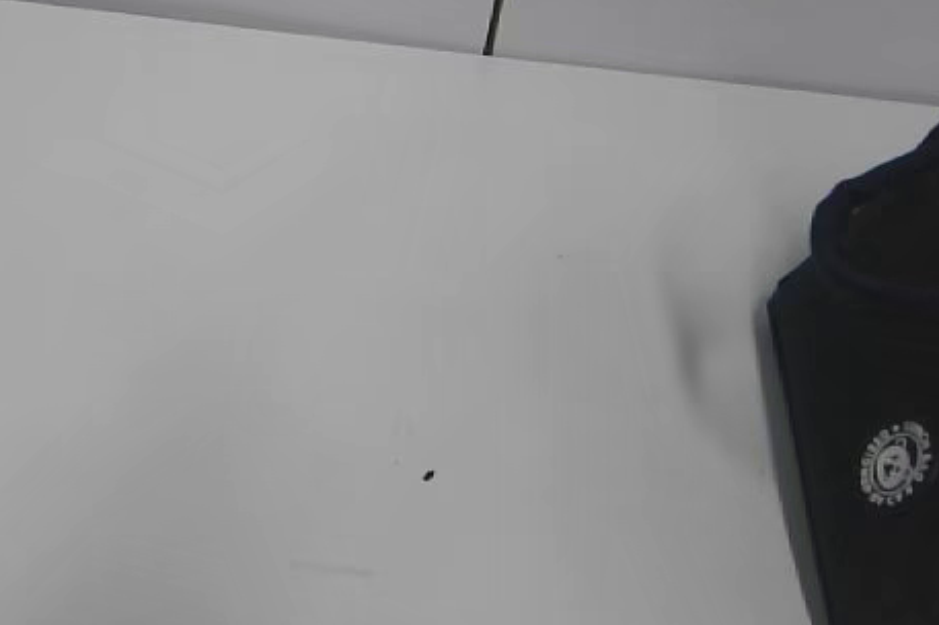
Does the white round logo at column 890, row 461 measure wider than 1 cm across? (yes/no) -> Yes
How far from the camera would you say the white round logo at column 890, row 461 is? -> About 336 mm
